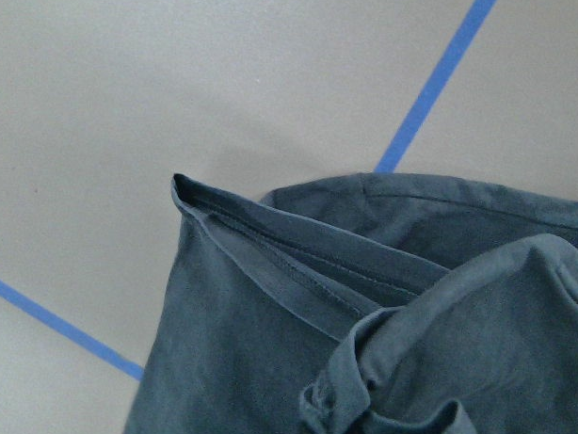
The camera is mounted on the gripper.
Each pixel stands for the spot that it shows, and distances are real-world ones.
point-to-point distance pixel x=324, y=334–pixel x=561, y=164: 6.5 inches.
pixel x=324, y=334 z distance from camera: 10.2 inches.
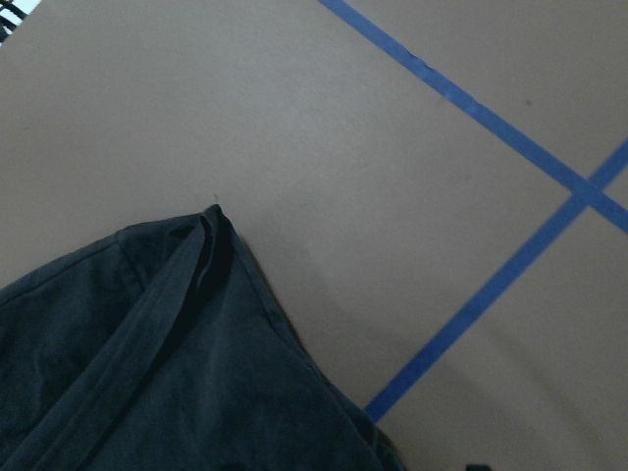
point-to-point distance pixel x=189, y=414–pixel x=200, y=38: 9.9 inches.
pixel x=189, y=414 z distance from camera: 10.1 inches.
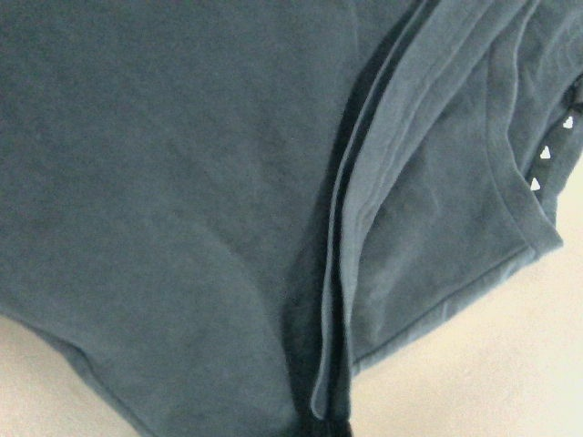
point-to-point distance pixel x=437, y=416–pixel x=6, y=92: 9.9 inches.
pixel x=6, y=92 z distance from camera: 5.9 inches.
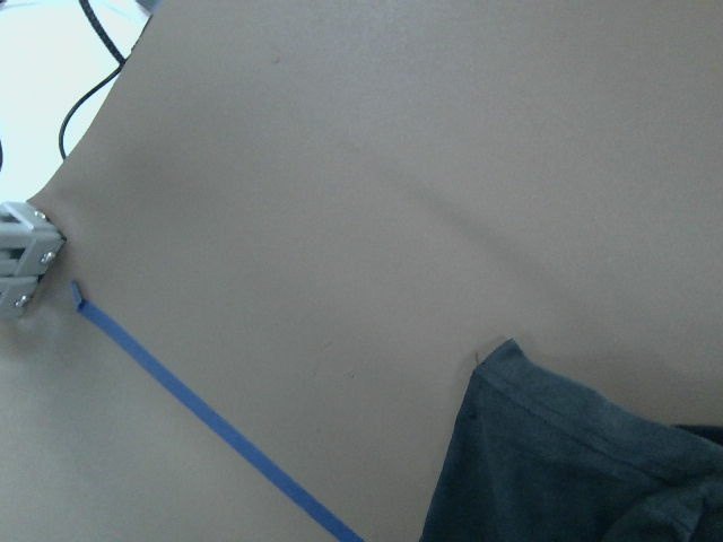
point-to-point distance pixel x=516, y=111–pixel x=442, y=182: 1.9 inches.
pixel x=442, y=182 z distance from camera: 10.4 inches.
